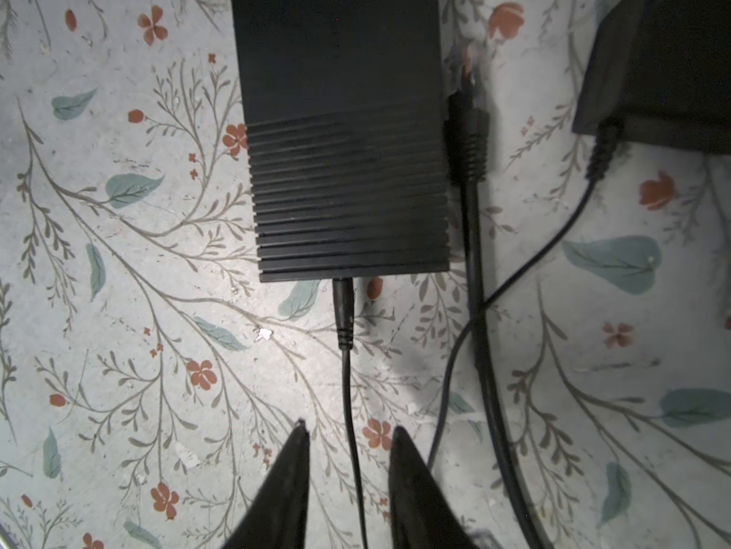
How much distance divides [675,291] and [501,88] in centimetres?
9.3

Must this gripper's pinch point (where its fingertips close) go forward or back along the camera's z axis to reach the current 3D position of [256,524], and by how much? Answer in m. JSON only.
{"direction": "back", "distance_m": 0.036}

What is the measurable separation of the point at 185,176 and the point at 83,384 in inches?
4.75

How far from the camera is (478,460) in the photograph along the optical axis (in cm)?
13.6

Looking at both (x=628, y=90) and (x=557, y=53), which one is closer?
(x=628, y=90)

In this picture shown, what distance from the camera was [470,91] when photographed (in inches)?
4.17

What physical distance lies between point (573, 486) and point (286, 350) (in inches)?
5.15

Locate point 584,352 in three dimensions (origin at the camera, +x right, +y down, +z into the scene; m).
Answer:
(0.084, 0.028, 0.124)

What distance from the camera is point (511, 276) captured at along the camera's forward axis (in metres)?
0.123

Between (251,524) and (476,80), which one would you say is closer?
(251,524)

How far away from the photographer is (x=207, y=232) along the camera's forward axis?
136 mm

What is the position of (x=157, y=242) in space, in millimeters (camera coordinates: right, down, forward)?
(-98, -14, 139)

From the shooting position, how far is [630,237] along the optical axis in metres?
0.116

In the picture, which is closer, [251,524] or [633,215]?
[251,524]

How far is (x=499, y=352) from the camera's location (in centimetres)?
12.8

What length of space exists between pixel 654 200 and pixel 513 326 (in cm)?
6.3

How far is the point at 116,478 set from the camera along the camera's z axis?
6.42 inches

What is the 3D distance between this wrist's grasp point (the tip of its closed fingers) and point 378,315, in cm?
5.0

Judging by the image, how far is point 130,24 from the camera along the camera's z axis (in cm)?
12.6

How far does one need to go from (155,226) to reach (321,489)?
0.140 metres

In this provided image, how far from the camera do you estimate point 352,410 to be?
127mm

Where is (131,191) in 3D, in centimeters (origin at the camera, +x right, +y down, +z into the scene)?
(-10.9, -3.6, 13.7)

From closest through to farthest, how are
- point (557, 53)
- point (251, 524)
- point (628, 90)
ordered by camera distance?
point (251, 524), point (628, 90), point (557, 53)

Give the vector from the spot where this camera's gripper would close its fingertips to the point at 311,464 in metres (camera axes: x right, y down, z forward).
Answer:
(-0.020, 0.035, 0.051)

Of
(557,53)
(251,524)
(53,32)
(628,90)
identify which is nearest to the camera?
(251,524)

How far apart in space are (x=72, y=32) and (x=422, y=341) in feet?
0.664

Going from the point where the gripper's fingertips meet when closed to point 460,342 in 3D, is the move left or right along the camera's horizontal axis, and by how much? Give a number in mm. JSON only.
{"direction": "right", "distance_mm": 45}
